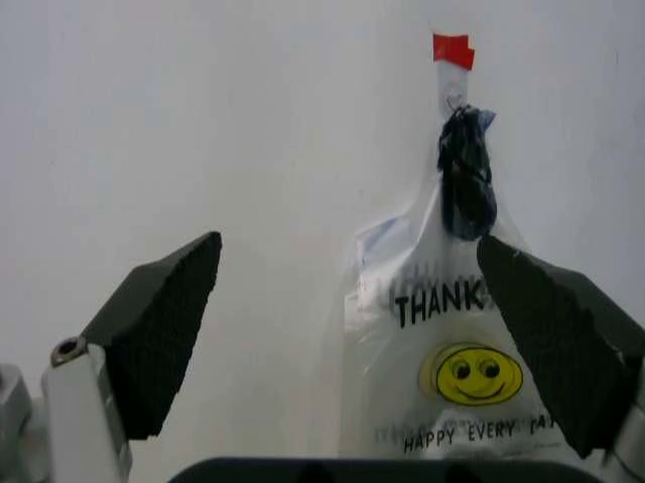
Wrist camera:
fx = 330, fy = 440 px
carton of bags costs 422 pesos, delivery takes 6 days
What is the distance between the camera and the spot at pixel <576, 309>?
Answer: ~8.0cm
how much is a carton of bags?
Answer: 422 pesos
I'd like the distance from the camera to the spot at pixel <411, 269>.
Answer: ~40.0cm
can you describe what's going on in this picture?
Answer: a see-through plastic bag with a yellow smiley face and black lettering hangs against a pale, plain surface, held up by a strip with a bit of red at the top. a dark crumpled bundle sits near the top of it. two dark, textured gripper fingers reach in from the left and right sides.
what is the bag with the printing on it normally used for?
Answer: carrying shopping
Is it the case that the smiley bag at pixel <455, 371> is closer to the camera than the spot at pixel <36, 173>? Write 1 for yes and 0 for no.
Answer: 0
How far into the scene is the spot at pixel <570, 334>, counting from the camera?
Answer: ~8.2cm
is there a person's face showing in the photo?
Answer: no, there isn't
